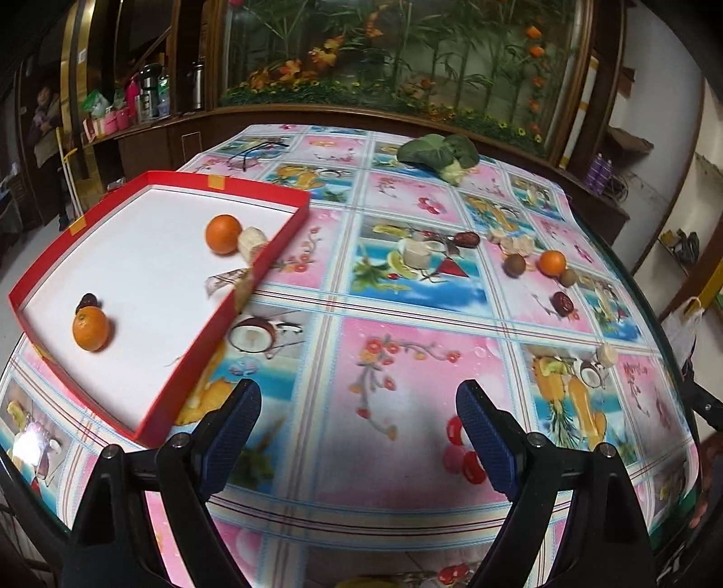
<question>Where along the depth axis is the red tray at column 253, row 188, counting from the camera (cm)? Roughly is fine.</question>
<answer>Its depth is about 27 cm.</answer>
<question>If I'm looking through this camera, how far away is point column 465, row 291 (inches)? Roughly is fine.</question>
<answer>About 9 in from the camera.</answer>
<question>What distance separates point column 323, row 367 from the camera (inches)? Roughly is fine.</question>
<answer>Roughly 7 in.</answer>
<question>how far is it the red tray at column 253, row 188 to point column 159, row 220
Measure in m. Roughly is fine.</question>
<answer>I'd say 0.12 m.</answer>
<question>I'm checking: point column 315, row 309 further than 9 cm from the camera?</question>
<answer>yes</answer>
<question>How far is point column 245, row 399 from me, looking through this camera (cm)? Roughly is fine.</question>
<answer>Maybe 9 cm.</answer>
